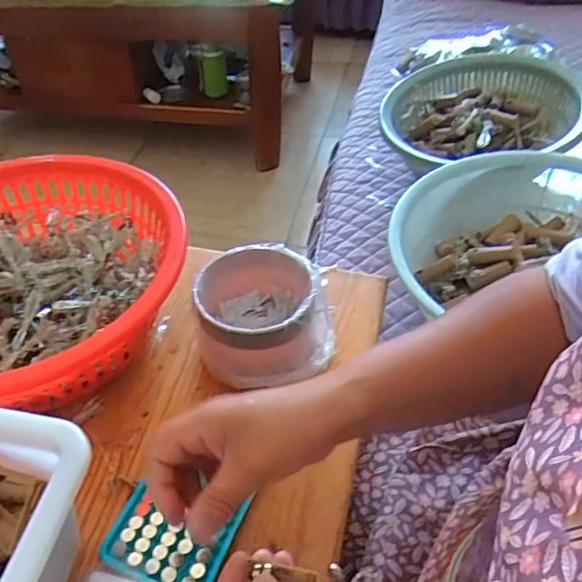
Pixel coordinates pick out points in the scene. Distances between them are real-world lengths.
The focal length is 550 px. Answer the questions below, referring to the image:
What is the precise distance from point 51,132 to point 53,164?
139.0 centimetres

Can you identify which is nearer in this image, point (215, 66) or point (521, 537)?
point (521, 537)

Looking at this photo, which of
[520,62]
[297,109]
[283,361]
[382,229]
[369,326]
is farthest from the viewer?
[297,109]

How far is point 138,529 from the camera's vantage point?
0.43 meters

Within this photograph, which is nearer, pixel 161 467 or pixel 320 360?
pixel 161 467

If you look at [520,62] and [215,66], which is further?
[215,66]

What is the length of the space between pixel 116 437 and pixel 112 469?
34 mm

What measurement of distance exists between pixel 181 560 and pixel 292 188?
1418mm

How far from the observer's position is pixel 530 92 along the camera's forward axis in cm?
89.5

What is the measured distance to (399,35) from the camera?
4.429ft

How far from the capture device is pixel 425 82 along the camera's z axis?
0.90 metres

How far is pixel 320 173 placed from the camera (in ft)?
5.87

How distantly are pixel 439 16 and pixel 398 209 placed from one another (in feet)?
3.02

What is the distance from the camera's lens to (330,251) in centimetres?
83.2

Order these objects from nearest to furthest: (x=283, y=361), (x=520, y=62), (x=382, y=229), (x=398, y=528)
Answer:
(x=398, y=528), (x=283, y=361), (x=382, y=229), (x=520, y=62)

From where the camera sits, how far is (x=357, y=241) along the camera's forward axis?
2.703 ft

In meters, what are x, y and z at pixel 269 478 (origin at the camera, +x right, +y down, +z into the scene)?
(-0.013, 0.113, 0.327)

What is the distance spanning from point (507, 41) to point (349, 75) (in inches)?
48.99

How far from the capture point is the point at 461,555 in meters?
0.36

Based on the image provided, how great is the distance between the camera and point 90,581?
0.40 meters

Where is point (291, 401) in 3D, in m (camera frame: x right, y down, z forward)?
(0.000, 0.069, 0.341)

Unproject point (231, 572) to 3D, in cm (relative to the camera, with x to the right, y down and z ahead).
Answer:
(-4.1, 19.2, 36.7)

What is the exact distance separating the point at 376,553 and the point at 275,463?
19.0 cm
